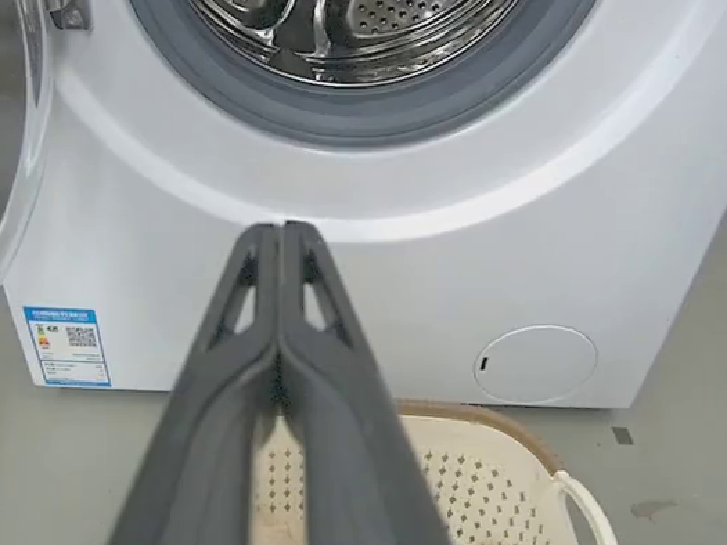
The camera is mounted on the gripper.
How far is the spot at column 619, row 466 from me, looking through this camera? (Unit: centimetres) 70.9 cm.
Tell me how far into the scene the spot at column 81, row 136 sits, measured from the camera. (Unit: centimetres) 49.3 cm.
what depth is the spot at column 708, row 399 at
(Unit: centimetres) 78.5 cm.
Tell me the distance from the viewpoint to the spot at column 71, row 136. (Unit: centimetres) 49.2 cm.
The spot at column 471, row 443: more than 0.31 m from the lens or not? Yes.
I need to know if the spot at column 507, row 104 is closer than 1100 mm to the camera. Yes.
